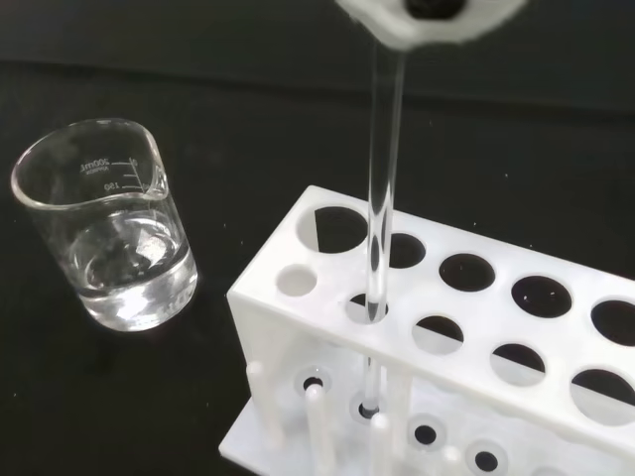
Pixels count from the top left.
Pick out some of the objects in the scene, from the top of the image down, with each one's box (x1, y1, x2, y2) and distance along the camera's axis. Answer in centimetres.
- glass beaker: [11, 119, 197, 331]; 33.7 cm
- white test tube rack: [219, 186, 635, 476]; 21.3 cm

